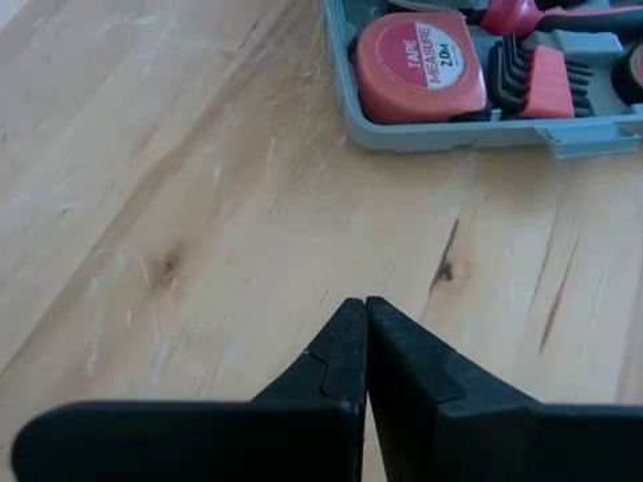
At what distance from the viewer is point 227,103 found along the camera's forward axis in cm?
20.7

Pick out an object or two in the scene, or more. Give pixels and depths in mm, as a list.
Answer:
- tape measure (425, 67): 197 mm

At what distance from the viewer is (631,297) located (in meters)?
0.201

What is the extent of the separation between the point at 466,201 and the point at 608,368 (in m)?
0.095

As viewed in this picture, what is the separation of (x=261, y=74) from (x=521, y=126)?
0.412 ft

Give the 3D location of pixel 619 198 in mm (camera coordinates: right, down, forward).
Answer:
(150, -21, 219)

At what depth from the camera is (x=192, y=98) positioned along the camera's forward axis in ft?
0.673

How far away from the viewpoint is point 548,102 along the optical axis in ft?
0.677

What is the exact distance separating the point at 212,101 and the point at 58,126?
0.227 ft

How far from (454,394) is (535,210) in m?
0.175

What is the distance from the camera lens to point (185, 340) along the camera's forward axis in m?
0.166

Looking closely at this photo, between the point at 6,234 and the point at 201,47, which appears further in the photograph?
the point at 201,47

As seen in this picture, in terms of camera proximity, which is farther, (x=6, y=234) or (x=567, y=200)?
(x=567, y=200)

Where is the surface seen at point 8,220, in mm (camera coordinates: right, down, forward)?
(-128, -9, 173)

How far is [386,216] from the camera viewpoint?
7.77 inches

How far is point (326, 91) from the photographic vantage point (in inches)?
8.54

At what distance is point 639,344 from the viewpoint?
0.194 m
